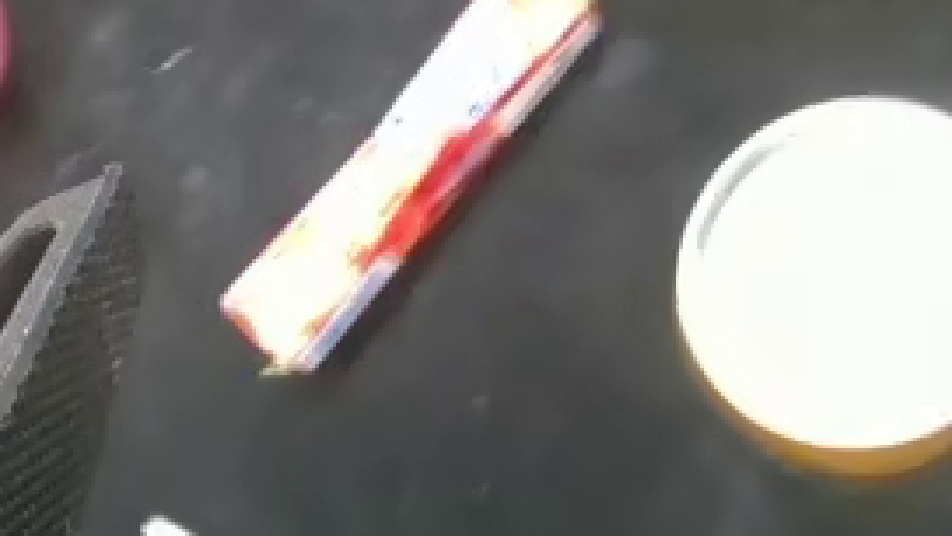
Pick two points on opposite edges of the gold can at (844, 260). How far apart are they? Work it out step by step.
Physical size ≈ 6.4 cm
Edge pixels: (814, 463), (869, 96)
Apparent size = √((869 − 814)² + (463 − 96)²) = 371 px
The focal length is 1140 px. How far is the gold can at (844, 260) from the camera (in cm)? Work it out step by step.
Distance from the camera = focal length × physical size ÷ apparent size = 1140 × 6.4 ÷ 371 = 19.7 cm
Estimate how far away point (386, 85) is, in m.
0.334
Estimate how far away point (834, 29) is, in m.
0.294
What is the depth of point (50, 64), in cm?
37.8
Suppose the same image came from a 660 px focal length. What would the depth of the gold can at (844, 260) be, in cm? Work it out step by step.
Distance from the camera = focal length × physical size ÷ apparent size = 660 × 6.4 ÷ 371 = 11.4 cm
